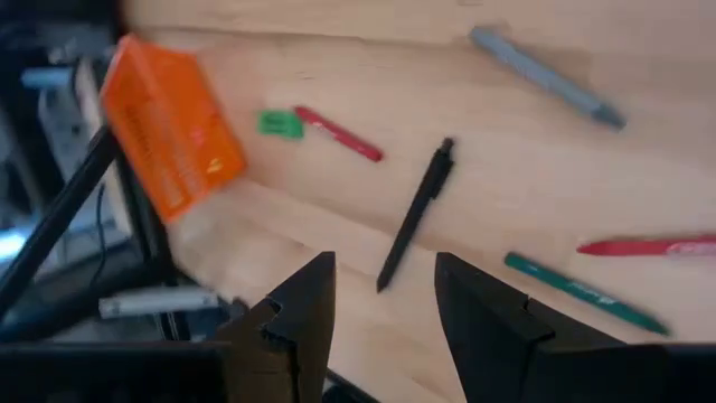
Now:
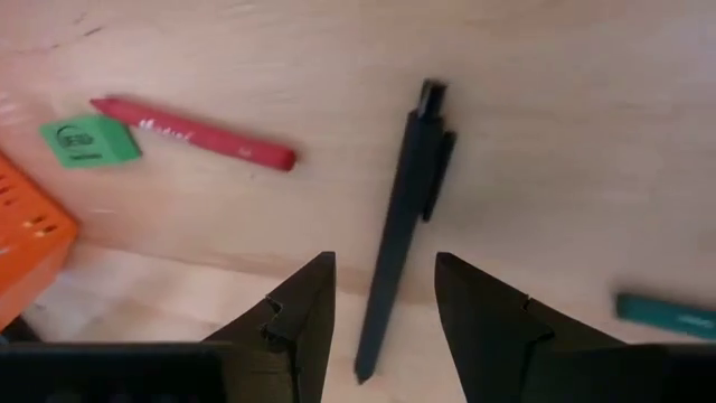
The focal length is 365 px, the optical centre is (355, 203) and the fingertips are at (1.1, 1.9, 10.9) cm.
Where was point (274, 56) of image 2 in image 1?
[387, 111]
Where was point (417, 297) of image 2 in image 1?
[422, 241]
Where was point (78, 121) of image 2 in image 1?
[280, 113]
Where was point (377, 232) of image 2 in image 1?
[409, 202]
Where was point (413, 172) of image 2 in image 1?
[432, 175]
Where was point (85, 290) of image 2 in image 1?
[224, 206]
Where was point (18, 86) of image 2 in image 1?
[254, 90]
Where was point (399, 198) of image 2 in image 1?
[423, 188]
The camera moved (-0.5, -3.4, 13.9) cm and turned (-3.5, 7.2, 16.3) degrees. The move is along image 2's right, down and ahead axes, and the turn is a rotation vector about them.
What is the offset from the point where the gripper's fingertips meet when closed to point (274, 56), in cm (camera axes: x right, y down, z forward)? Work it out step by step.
Same point in image 1: (387, 111)
Lens distortion: small, but there's too little parallax to triangulate reliably
Depth ≈ 10.6 cm
Right of the camera = (x - centre x) * depth / focal length = (274 - 355) * 10.6 / 365 = -2.4 cm
Down from the camera = (y - centre y) * depth / focal length = (56 - 203) * 10.6 / 365 = -4.3 cm
From the fingertips = (right, down, depth) - fingertips = (-2.4, -4.3, 10.6) - (1.1, 1.9, 10.9) = (-3.5, -6.2, -0.3) cm
Would closing now pinch that exact spot? no
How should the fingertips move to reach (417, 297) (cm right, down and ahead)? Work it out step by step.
Same point in image 1: (422, 241)
Lens distortion: small
With the camera's turn undone = (422, 241) rotated by (3.5, -7.2, -16.3) degrees = (381, 205)
Parallax in y = 205 - 297 = -92 px
Pixels from centre = 205 - 203 = 2 px
Depth = (focal length * move down - pixels from centre * move ahead) / parallax = (365 * (-3.4) - 2 * 13.9) / (-92) = (-1241 - 27.8) / (-92) = -1268.8 / (-92) = 13.8 cm
Right of the camera = (x - centre x) * depth / focal length = (417 - 355) * 13.8 / 365 = 2.3 cm
Down from the camera = (y - centre y) * depth / focal length = (297 - 203) * 13.8 / 365 = 3.6 cm
From the fingertips = (right, down, depth) - fingertips = (2.3, 3.6, 13.8) - (1.1, 1.9, 10.9) = (1.2, 1.7, 2.9) cm
Would closing now pinch that exact spot? no
